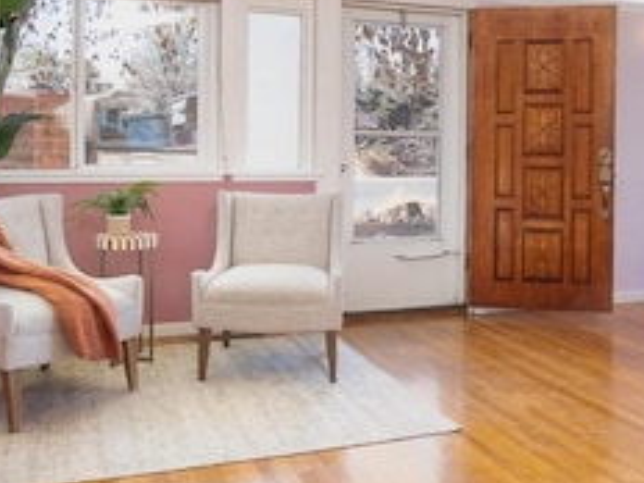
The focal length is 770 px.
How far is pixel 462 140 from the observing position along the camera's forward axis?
16.4 feet

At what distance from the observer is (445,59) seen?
16.3 ft

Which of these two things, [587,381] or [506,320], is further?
[506,320]

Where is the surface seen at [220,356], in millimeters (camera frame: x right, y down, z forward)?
(-505, 566, 4071)

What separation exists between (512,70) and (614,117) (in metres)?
0.75

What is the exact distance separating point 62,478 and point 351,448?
38.4 inches

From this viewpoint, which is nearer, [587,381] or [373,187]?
[587,381]

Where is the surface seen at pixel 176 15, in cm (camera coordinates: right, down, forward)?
(-84, -134, 441)

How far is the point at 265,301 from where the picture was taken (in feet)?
11.6

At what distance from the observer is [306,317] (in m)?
3.55

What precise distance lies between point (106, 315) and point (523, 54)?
122 inches

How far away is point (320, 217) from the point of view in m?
3.98

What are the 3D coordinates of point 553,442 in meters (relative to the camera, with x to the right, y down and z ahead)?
(0.87, 0.73, 2.92)

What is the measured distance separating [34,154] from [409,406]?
2.48m

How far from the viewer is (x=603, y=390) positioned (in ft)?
11.5

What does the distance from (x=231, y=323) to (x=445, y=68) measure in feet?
7.91

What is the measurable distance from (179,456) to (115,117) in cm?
222

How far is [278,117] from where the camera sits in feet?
15.2

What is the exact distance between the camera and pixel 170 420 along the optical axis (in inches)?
125

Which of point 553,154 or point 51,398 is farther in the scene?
point 553,154

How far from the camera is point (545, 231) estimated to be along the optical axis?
4892mm
